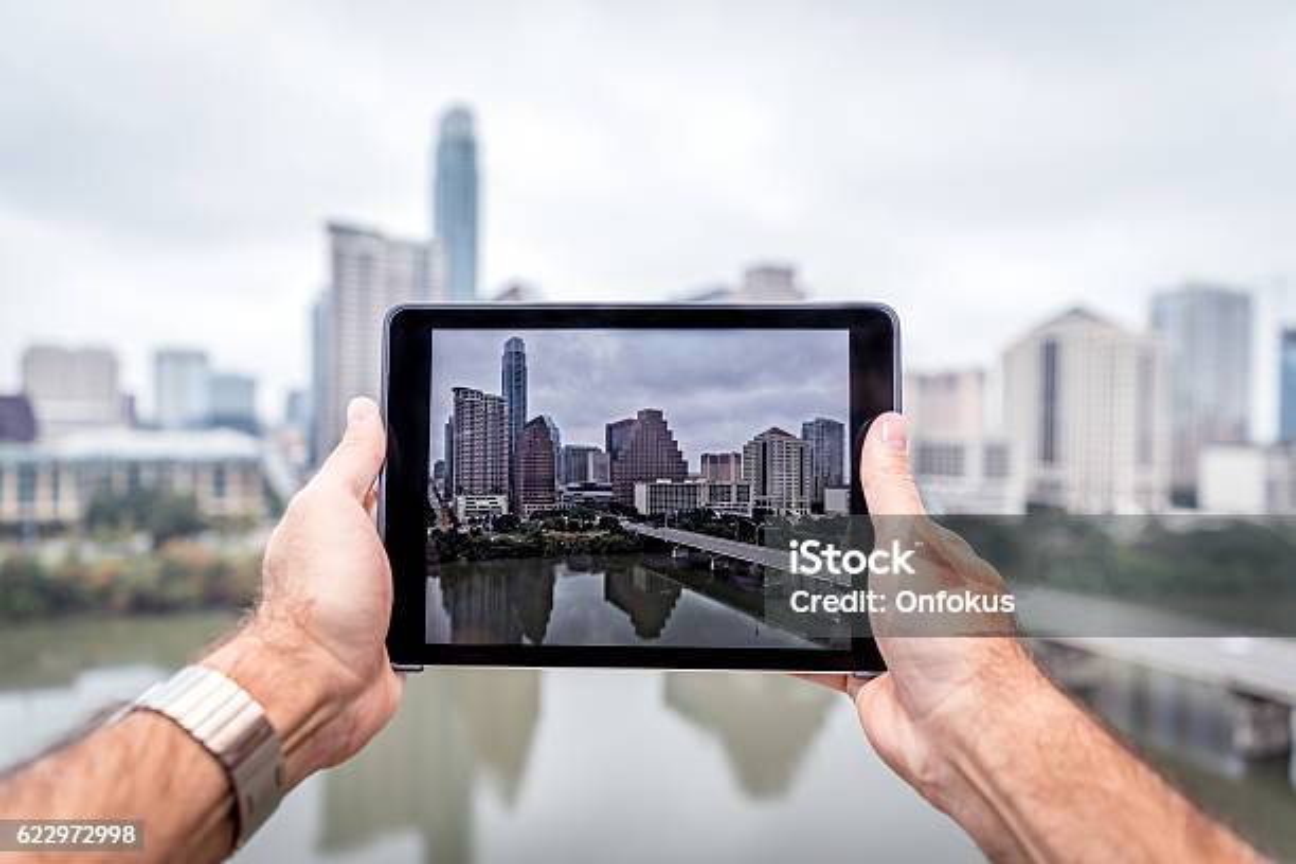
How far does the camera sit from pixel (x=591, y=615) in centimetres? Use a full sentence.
From where the picture was taken, pixel (x=591, y=615) is about 55.1 cm away.
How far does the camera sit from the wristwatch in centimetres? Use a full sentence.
From where the picture was taken, the wristwatch is about 46.4 cm away.
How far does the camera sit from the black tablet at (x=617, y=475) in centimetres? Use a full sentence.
From where the picture was taken, the black tablet at (x=617, y=475) is about 55.2 cm away.
